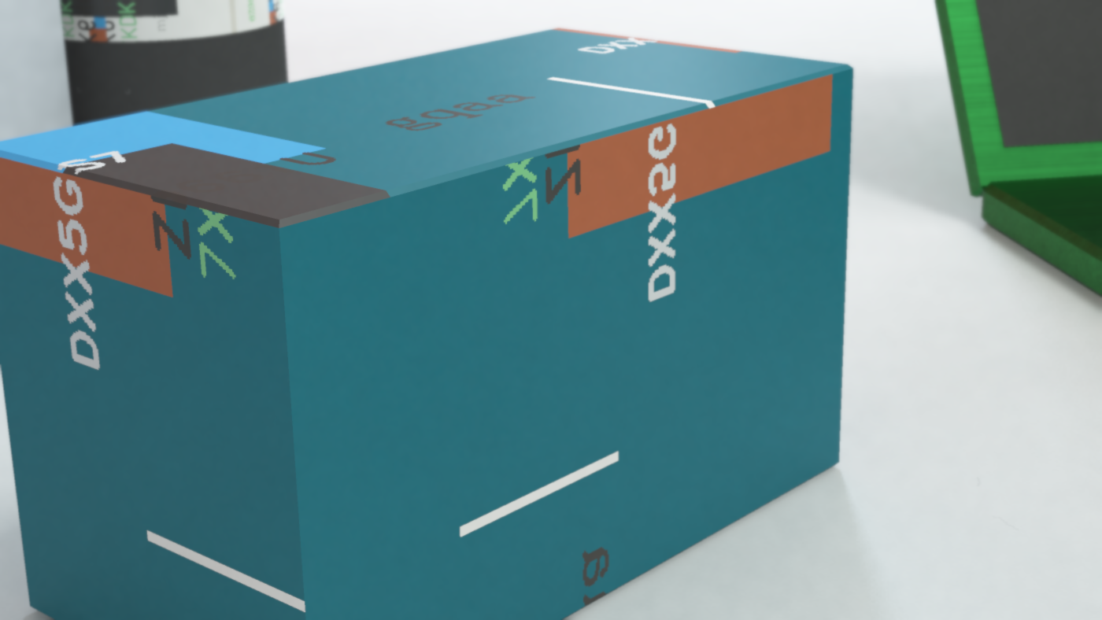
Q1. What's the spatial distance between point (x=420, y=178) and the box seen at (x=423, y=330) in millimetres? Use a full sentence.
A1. The actual distance between point (x=420, y=178) and the box seen at (x=423, y=330) is close to 21 mm.

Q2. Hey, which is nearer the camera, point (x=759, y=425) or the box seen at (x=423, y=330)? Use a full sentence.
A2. Looking at point (x=759, y=425) and the box seen at (x=423, y=330), what sits nearer the lens is the box seen at (x=423, y=330).

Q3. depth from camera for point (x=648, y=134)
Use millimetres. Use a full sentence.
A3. The scene depth at point (x=648, y=134) is 274 mm.

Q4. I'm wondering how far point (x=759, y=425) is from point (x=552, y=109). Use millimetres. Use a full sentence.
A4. Point (x=552, y=109) and point (x=759, y=425) are 72 mm apart.

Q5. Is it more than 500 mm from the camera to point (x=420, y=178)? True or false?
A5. False.

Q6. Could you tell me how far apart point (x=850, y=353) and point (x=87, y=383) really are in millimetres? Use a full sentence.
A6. Taking depth into account, point (x=850, y=353) and point (x=87, y=383) are 195 mm apart.

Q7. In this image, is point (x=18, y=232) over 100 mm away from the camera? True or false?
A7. True.

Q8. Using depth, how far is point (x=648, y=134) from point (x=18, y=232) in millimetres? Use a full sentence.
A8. Point (x=648, y=134) and point (x=18, y=232) sit about 96 mm from each other.

